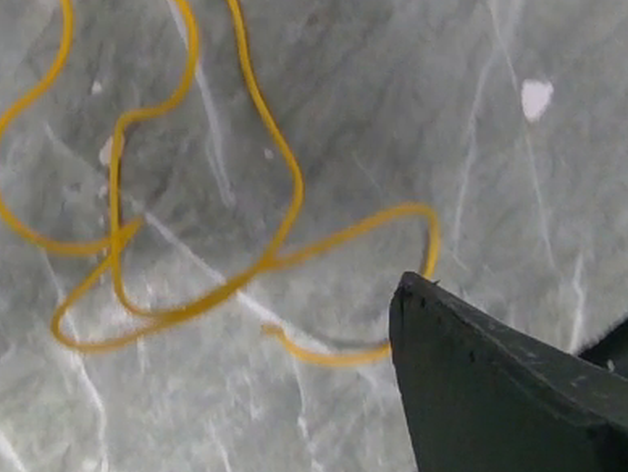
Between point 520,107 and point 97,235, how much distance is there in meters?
0.111

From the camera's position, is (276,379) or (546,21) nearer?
(546,21)

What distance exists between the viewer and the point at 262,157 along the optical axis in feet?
0.564

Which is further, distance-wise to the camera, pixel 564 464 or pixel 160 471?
pixel 160 471

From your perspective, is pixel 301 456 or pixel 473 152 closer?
pixel 473 152

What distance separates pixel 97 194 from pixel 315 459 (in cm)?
10.2

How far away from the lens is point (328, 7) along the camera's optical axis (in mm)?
162

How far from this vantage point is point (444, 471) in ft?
0.391

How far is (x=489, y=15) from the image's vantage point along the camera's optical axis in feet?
0.566

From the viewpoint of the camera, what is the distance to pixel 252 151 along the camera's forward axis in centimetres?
17.1

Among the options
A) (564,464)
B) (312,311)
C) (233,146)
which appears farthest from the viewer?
(312,311)

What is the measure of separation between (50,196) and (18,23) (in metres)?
0.041

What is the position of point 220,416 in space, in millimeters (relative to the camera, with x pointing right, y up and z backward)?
(-27, -51, -197)

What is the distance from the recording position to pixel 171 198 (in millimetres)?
170

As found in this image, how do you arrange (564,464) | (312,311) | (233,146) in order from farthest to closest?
(312,311), (233,146), (564,464)

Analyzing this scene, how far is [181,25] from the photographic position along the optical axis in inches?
6.13

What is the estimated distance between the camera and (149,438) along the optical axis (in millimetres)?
195

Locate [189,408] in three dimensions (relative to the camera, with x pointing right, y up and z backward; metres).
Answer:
(-0.035, -0.048, -0.194)

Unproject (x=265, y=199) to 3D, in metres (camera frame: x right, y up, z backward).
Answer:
(-0.013, 0.009, -0.176)

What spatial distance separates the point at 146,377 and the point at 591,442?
5.30 inches

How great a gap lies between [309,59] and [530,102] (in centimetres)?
5.9

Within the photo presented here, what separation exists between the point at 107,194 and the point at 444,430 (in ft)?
0.312

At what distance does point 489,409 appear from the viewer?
101mm
